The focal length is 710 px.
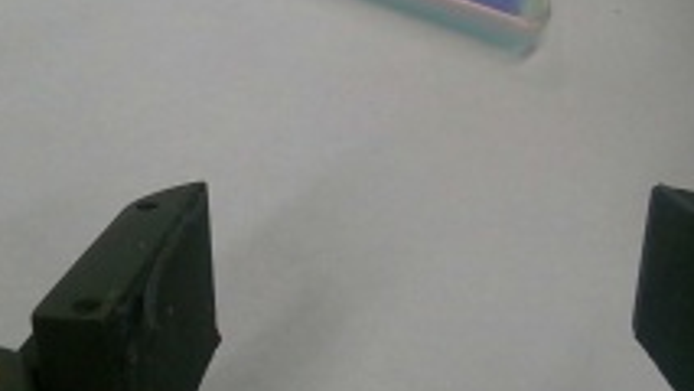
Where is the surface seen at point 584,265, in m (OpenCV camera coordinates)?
(0.065, 0.019, 0.191)

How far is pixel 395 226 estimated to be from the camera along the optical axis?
17.8 centimetres

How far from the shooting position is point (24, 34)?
0.171 metres

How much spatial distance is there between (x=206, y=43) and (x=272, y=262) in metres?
0.063

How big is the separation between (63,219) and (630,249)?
15.0 cm

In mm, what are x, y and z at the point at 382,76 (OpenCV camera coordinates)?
(10, -33, 201)

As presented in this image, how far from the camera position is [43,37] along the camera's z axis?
0.172 meters

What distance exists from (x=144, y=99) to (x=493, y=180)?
0.094 metres

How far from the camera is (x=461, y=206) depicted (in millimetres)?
187

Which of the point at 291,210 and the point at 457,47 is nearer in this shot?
the point at 291,210

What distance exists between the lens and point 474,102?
20.8cm

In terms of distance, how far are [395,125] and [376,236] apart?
36 mm

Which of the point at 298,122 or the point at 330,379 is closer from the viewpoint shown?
the point at 330,379

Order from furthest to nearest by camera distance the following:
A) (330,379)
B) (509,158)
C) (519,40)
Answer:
1. (519,40)
2. (509,158)
3. (330,379)

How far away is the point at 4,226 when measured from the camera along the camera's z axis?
0.147 metres

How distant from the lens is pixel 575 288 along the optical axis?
18.6 cm

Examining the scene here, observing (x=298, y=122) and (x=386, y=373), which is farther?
(x=298, y=122)

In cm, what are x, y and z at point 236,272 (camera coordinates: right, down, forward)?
(-2.5, 1.7, 15.8)

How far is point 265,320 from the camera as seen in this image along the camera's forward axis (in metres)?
0.154

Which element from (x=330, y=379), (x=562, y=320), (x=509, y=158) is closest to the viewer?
(x=330, y=379)

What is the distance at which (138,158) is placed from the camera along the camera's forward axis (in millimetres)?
164

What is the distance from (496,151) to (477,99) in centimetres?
1.8

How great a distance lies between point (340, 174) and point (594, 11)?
4.96 inches
